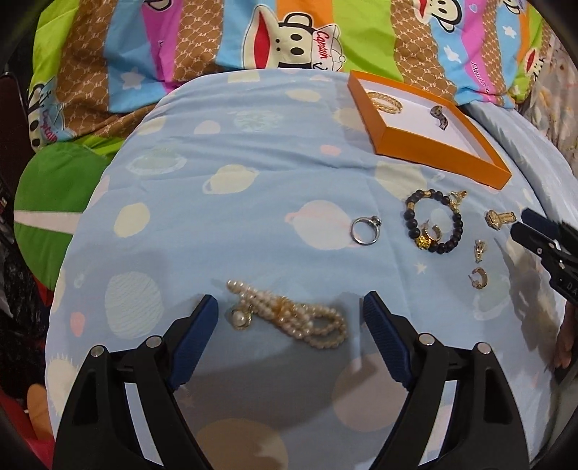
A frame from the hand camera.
Measure how far the spot at pixel column 185, row 216 and the spot at pixel column 470, row 149 are from each other.
A) 385 mm B) 99 mm C) 758 mm D) 195 mm
Answer:
A)
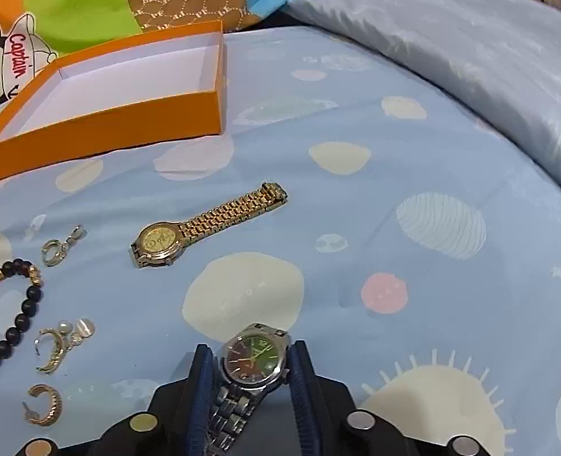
Measure how far the spot at pixel column 331, row 116 and the spot at pixel column 261, row 431 are from each other.
A) 326 mm B) 199 mm
Answer:
B)
